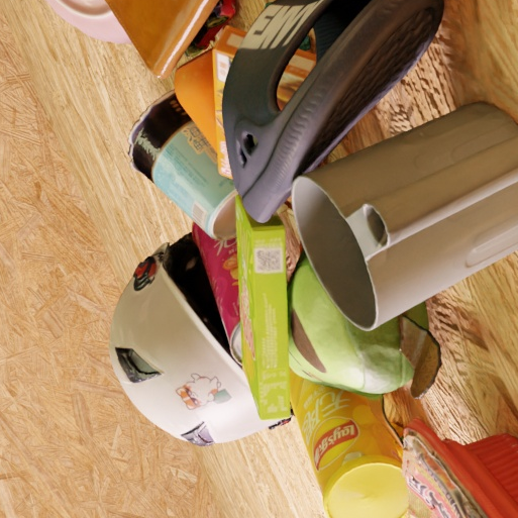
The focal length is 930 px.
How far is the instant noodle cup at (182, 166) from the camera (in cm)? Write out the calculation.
Opposite edges: (143, 113), (230, 239)
True span ≈ 14.4 cm
Span in the image = √((230 − 143)² + (239 − 113)²) = 153 px
Distance = focal length × true span ÷ span in the image = 930 × 14.4 ÷ 153 = 87.5 cm
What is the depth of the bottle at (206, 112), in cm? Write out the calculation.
Opposite edges: (310, 51), (219, 174)
True span ≈ 12.9 cm
Span in the image = √((310 − 219)² + (174 − 51)²) = 153 px
Distance = focal length × true span ÷ span in the image = 930 × 12.9 ÷ 153 = 78.4 cm
